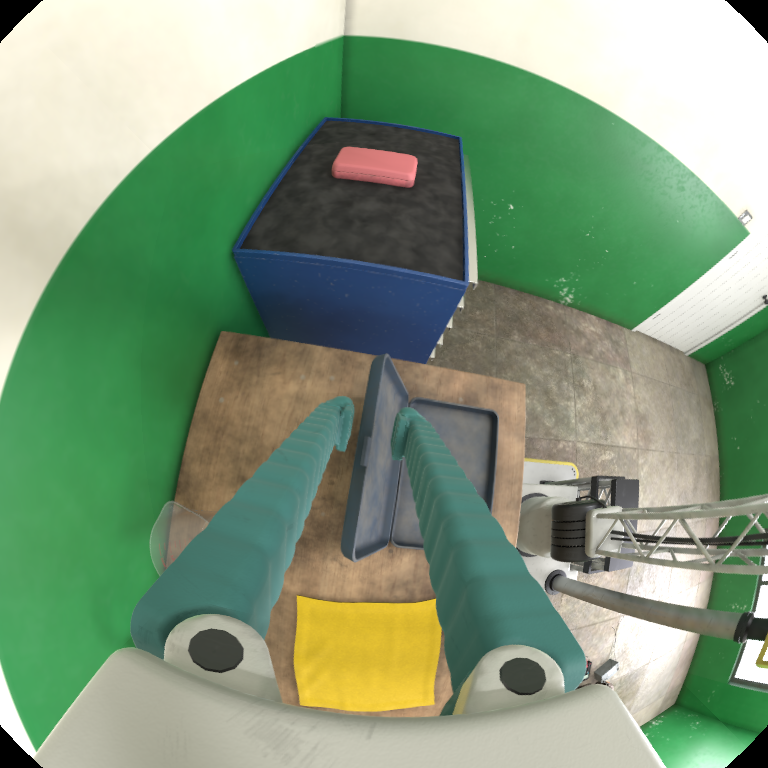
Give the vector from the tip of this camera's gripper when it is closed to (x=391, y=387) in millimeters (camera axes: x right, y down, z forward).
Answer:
(22, -37, 161)

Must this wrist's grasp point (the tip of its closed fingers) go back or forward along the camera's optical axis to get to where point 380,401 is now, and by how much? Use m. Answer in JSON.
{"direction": "forward", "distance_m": 0.113}

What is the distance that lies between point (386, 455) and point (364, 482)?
140 millimetres

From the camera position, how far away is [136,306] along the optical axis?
11.89 inches

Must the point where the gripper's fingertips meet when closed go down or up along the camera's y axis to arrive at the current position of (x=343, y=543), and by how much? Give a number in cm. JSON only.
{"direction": "down", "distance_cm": 12.8}

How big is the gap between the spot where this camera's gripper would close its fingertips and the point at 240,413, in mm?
316

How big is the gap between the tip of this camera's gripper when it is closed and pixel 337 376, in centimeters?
26.0

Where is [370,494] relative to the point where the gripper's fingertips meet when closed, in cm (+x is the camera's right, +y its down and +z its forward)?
(-0.7, 10.3, 8.9)

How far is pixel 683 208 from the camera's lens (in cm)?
82.0

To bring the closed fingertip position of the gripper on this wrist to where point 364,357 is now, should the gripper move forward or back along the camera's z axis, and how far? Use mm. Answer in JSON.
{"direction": "forward", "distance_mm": 262}

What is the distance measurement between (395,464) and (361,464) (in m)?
0.17

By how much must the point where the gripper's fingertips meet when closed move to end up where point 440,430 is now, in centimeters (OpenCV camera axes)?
(10.9, 3.8, 22.5)

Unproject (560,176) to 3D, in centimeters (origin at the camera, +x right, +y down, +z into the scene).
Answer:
(77.1, -90.6, 98.5)

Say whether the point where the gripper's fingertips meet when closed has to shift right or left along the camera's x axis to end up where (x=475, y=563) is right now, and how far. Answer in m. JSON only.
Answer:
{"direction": "right", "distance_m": 0.038}

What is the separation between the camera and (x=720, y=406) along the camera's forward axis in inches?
64.50

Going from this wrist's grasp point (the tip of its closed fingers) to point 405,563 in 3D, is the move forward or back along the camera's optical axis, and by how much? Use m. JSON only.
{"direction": "forward", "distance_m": 0.147}

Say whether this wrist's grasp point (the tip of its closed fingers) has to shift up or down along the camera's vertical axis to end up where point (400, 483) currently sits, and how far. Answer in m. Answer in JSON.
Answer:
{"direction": "down", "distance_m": 0.114}

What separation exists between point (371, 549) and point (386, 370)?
0.792 ft

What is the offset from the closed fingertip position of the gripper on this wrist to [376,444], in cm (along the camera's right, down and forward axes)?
(0.1, 3.8, 10.5)

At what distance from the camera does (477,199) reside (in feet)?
4.04
